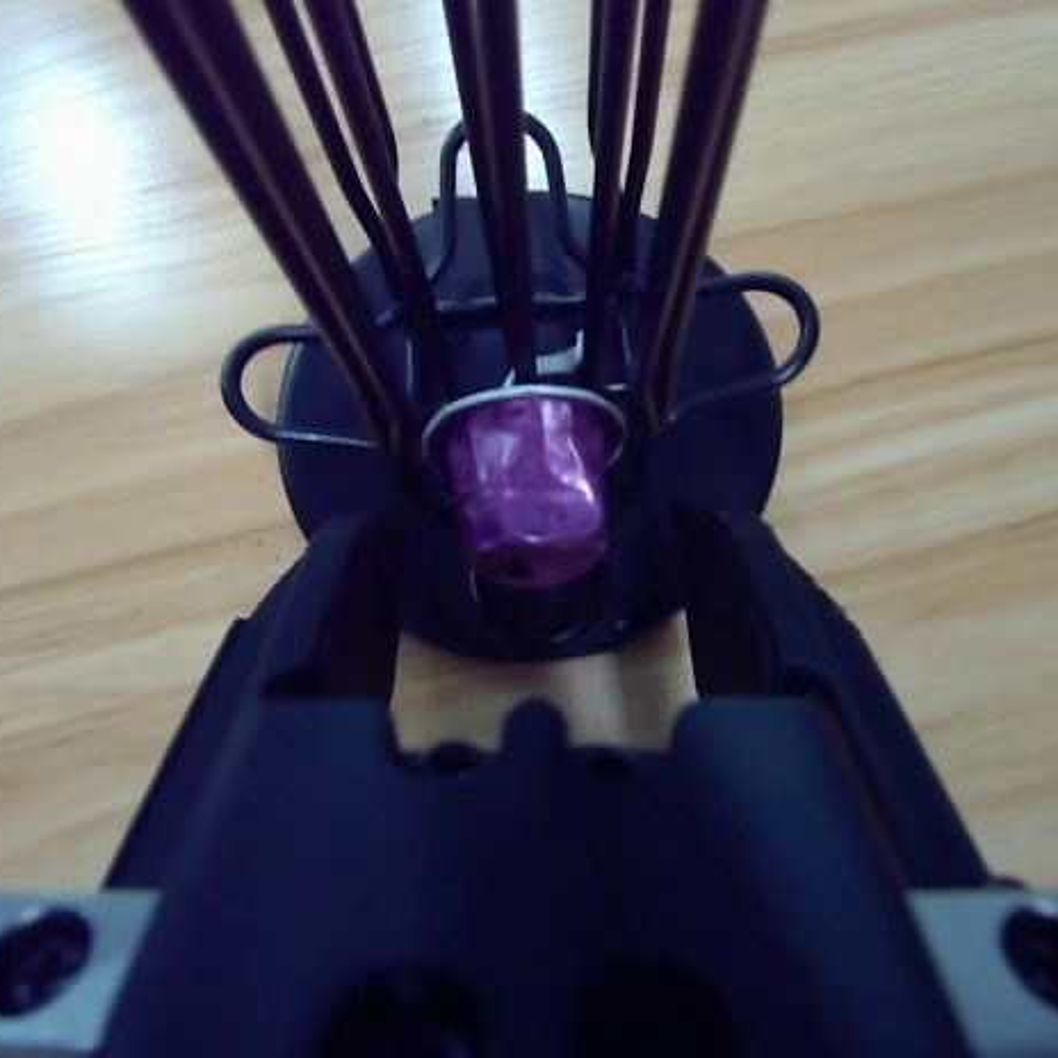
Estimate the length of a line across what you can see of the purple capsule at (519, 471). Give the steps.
Physical size ≈ 3.2 cm
Opposite edges: (508, 587), (528, 383)
Size in the image = √((528 - 508)² + (587 - 383)²) = 205 px
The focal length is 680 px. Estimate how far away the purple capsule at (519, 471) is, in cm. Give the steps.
Depth = focal length × physical size / size in the image = 680 × 3.2 / 205 = 10.6 cm
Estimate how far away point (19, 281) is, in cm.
17.0
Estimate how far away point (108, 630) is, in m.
0.146
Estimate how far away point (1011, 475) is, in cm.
14.8
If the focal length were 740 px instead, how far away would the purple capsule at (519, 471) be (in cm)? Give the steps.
Depth = focal length × physical size / size in the image = 740 × 3.2 / 205 = 11.6 cm
